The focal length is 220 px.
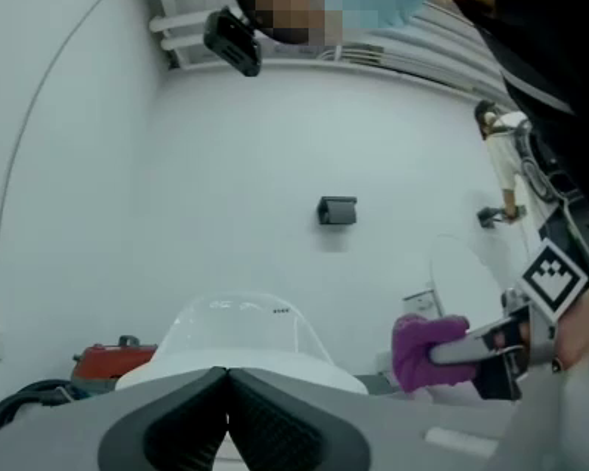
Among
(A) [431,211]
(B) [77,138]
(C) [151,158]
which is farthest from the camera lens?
(A) [431,211]

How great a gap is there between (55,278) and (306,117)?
5.359 ft

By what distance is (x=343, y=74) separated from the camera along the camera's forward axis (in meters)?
1.81

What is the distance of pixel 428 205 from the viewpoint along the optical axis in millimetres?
1338

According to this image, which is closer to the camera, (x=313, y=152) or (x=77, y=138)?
(x=77, y=138)

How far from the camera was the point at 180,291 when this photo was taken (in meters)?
0.90

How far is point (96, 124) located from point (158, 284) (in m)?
0.81

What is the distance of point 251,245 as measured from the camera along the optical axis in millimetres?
1051

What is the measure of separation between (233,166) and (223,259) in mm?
557

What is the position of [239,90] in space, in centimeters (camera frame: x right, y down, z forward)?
(-35.1, -110.7, 152.3)

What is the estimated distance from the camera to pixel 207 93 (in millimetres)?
1475

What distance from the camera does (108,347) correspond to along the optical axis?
0.48 meters

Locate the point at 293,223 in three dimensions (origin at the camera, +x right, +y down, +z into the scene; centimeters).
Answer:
(-0.6, -5.9, 113.1)

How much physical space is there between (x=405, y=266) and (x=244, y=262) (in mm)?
817

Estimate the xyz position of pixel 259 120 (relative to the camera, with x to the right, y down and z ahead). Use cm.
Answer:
(-20.1, -76.6, 140.1)

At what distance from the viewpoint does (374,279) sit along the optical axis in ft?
3.57

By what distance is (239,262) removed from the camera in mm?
1009

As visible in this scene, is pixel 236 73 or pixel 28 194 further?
pixel 236 73

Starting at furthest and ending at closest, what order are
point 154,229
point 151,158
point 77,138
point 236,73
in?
1. point 236,73
2. point 151,158
3. point 154,229
4. point 77,138

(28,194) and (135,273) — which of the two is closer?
(28,194)

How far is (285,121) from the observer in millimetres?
1426

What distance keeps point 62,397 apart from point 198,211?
98.2 centimetres

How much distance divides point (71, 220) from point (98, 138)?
0.43 m
